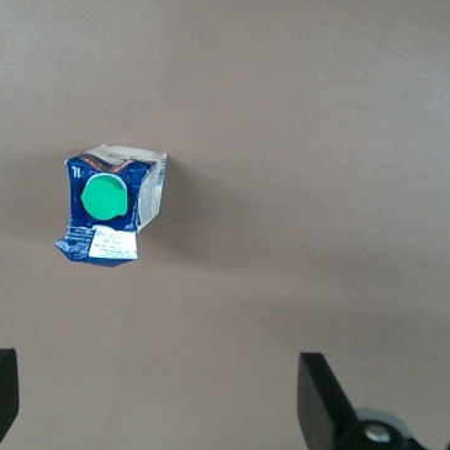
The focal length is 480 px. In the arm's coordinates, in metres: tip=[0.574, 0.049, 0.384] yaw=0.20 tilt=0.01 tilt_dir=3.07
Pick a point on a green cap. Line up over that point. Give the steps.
Green cap: at (105, 195)
Going straight down, the gripper lands at: (183, 204)
Gap right in the image ≈ -0.053 m
Gap up in the image ≈ 0.035 m
Image right, in the arm's axes = (cos(yaw), sin(yaw)) = (cos(0.20), sin(0.20)) = (0.980, 0.199)
Image up, in the arm's axes = (-sin(yaw), cos(yaw)) = (-0.199, 0.980)
Move = gap right × image right + gap up × image up = -0.053 × (0.980, 0.199) + 0.035 × (-0.199, 0.980) = (-0.059, 0.024) m
New position = tip + move = (0.574, 0.049) + (-0.059, 0.024) = (0.515, 0.073) m
Length of the move = √((-0.059)² + 0.024²) = 0.064 m
Lined up already (within 0.02 m)? 0.064 ≥ 0.02, so no
